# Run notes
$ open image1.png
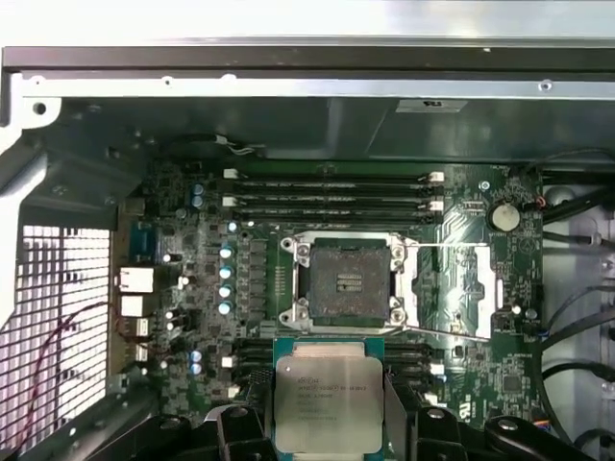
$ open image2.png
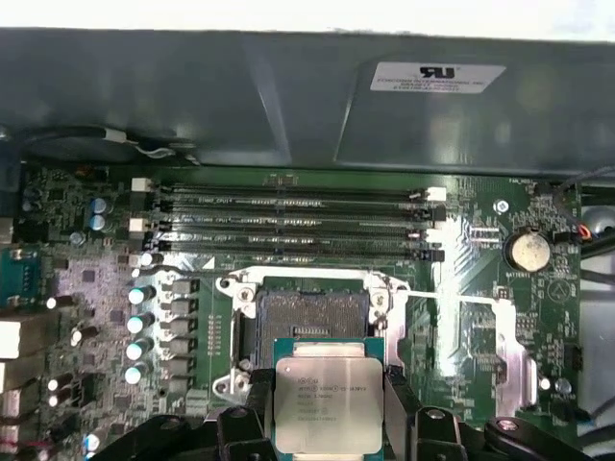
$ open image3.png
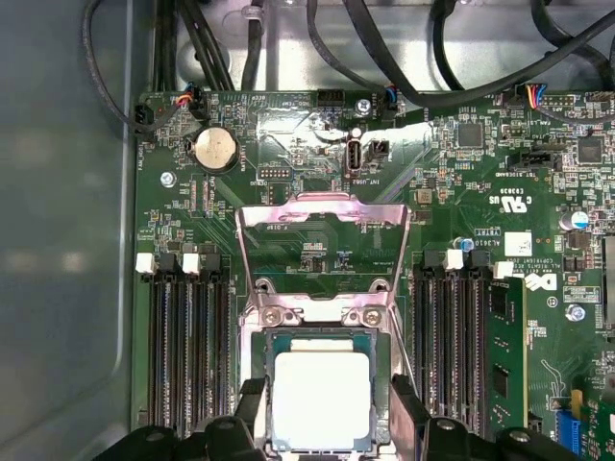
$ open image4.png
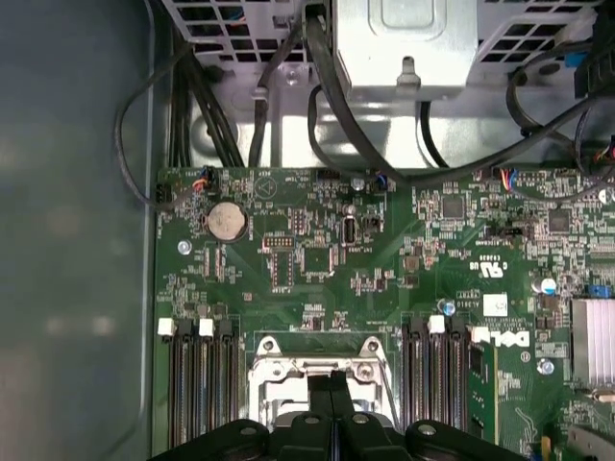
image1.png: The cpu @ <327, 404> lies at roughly 0.150 metres from the camera.
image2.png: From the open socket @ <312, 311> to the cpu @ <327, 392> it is 0.055 metres.
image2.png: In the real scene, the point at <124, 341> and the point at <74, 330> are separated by 0.025 metres, point to point.
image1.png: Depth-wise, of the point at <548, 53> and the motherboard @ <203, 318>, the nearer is the point at <548, 53>.
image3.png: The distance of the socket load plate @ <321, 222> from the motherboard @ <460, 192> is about 0.069 metres.
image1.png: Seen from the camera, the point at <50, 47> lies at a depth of 0.141 metres.
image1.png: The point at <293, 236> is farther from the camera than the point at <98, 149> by 0.094 metres.
